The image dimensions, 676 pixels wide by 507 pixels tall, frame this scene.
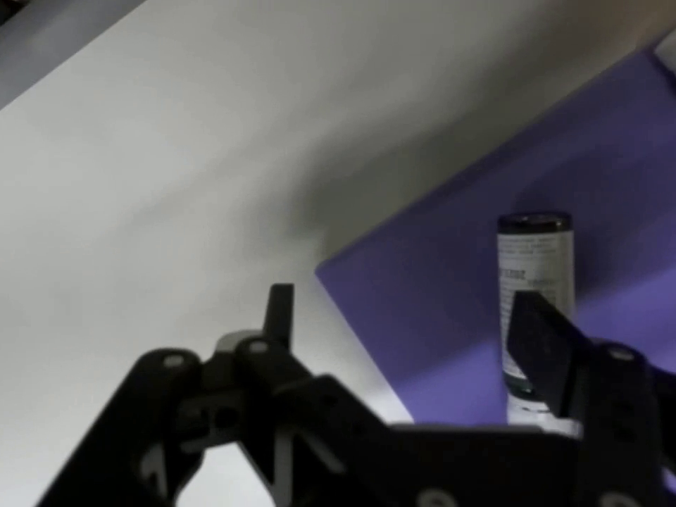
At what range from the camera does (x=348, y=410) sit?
92 millimetres

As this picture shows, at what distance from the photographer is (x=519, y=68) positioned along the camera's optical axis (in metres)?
0.192

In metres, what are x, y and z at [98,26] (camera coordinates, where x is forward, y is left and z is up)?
(0.203, 0.096, 0.091)

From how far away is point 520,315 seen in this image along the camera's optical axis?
6.29 inches

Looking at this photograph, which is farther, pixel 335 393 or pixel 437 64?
pixel 437 64

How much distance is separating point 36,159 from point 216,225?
0.269 feet

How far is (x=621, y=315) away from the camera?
19.9 cm

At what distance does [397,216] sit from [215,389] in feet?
0.365

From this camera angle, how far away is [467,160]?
19.7 cm

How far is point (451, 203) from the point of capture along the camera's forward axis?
0.199 meters

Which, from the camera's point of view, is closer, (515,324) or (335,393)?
(335,393)

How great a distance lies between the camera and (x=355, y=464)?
77 mm

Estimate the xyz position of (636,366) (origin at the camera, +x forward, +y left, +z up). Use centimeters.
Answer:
(11.8, -6.6, -2.5)

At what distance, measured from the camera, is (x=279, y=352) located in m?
0.118

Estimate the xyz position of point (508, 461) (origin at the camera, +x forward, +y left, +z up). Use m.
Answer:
(0.090, -0.029, -0.036)

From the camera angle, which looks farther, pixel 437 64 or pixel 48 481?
pixel 48 481

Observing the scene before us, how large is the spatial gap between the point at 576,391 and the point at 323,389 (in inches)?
2.75

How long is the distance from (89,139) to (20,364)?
4.15 inches

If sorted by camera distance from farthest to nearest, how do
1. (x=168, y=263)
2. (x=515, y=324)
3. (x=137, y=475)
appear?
1. (x=168, y=263)
2. (x=515, y=324)
3. (x=137, y=475)

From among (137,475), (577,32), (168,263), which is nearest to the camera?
(137,475)

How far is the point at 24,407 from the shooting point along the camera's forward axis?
0.743 feet

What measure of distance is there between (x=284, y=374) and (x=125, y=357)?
0.139 metres

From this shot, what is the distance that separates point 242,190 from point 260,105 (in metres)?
0.034
